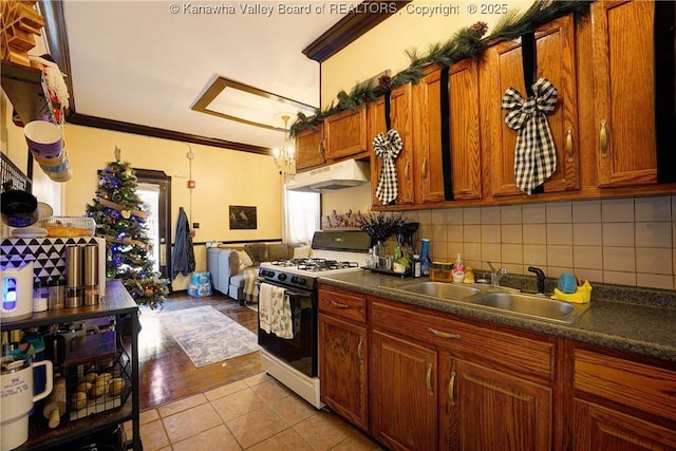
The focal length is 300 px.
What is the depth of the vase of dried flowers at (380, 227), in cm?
232.8
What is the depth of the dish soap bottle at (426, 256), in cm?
206.6
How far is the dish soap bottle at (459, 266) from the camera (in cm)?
188.5
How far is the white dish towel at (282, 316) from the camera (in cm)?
225.0
